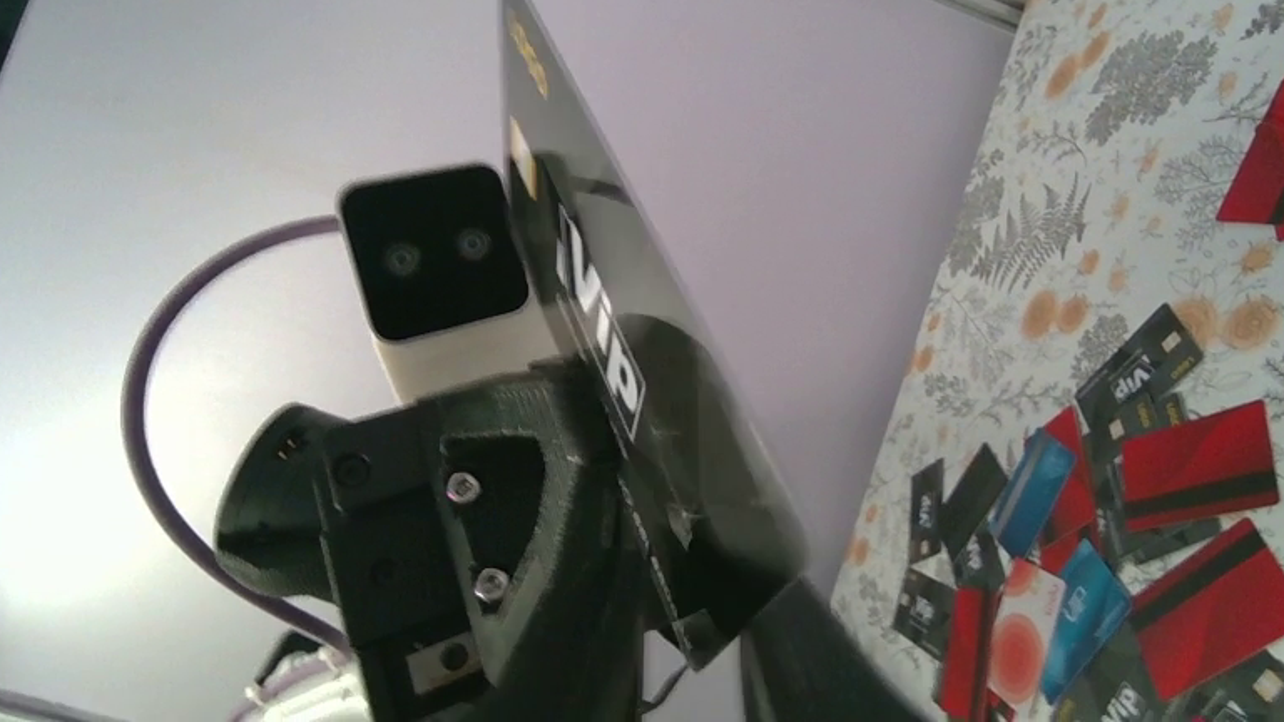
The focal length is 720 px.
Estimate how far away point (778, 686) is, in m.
0.060
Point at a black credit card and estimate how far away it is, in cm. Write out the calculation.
Pixel: (1159, 355)
Endpoints: (1085, 420), (1185, 329)
Size in the image = √((1185 − 1085)² + (420 − 329)²) = 135 px
True size ≈ 8.2 cm
Depth = focal length × true size ÷ size in the image = 720 × 8.2 ÷ 135 = 43.7 cm
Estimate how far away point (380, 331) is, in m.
0.179
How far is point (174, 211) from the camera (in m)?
0.701
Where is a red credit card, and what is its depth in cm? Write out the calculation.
Pixel: (1197, 467)
Endpoints: (1124, 481), (1271, 451)
Size in the image = √((1271 − 1124)² + (481 − 451)²) = 150 px
True size ≈ 8.0 cm
Depth = focal length × true size ÷ size in the image = 720 × 8.0 ÷ 150 = 38.4 cm
